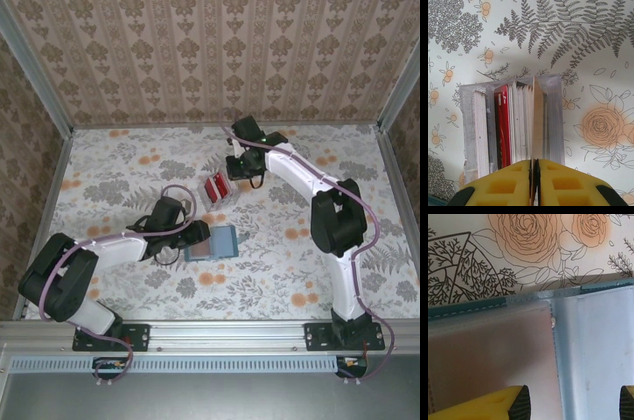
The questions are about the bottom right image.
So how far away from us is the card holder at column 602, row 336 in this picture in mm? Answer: 140 millimetres
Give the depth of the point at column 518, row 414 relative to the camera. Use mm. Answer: 80 millimetres
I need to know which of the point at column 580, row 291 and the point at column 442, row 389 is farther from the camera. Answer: the point at column 580, row 291
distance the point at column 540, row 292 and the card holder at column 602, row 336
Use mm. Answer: 45 millimetres
